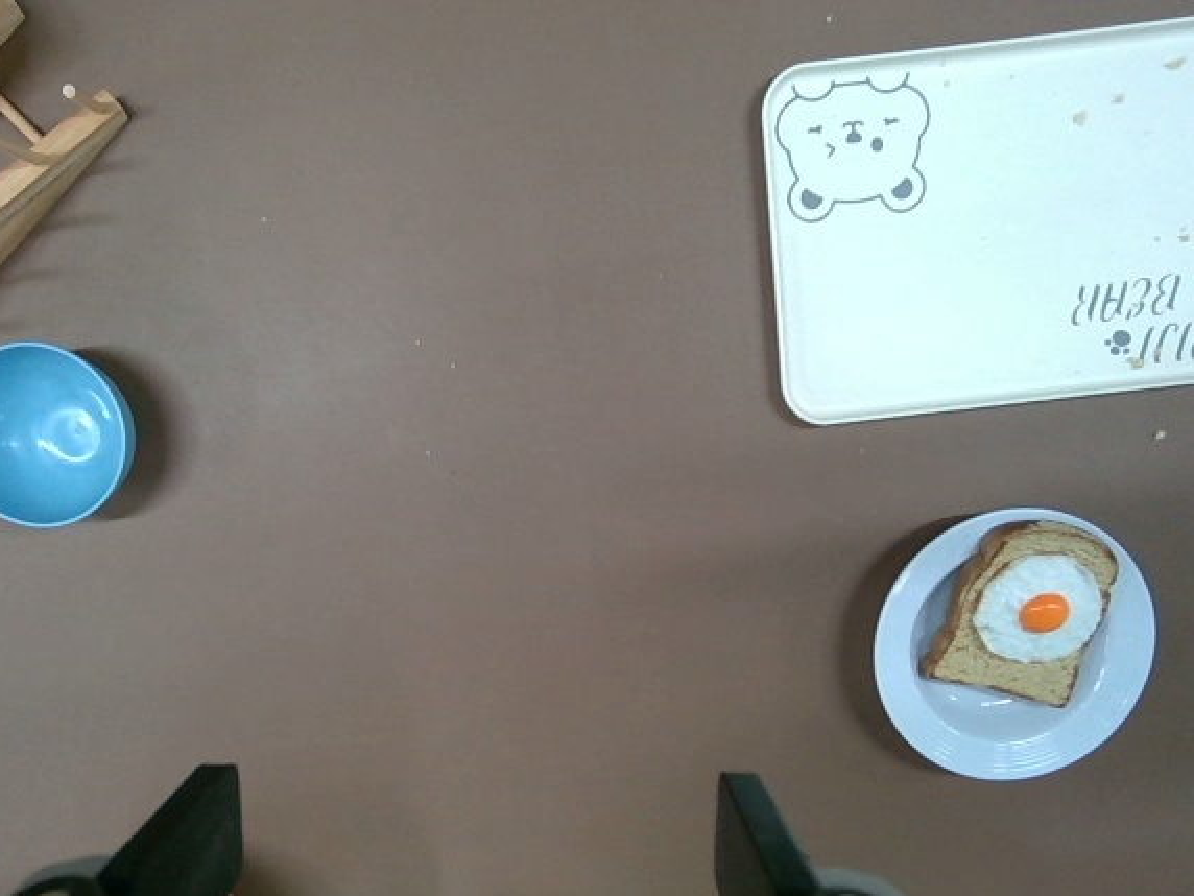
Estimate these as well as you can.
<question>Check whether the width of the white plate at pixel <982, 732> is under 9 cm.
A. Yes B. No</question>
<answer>B. No</answer>
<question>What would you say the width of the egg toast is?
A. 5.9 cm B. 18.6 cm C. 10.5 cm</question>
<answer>C. 10.5 cm</answer>
